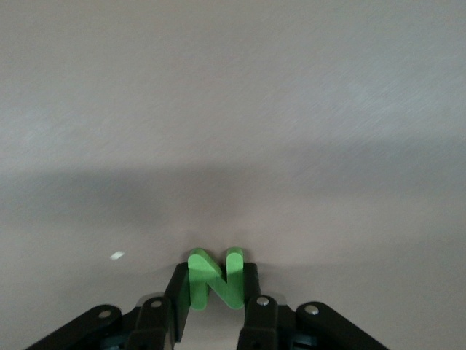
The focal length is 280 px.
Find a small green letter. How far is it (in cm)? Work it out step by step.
Position in the image: (206, 273)
Edges: (189, 279), (243, 278)
Span in pixels = √((243 - 189)² + (279 - 278)²) = 54 px
Actual span ≈ 2.8 cm
Distance = focal length × actual span / span in pixels = 280 × 2.8 / 54 = 14.5 cm
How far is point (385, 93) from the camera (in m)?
0.149
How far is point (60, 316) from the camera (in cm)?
16.3
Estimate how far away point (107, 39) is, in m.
0.149
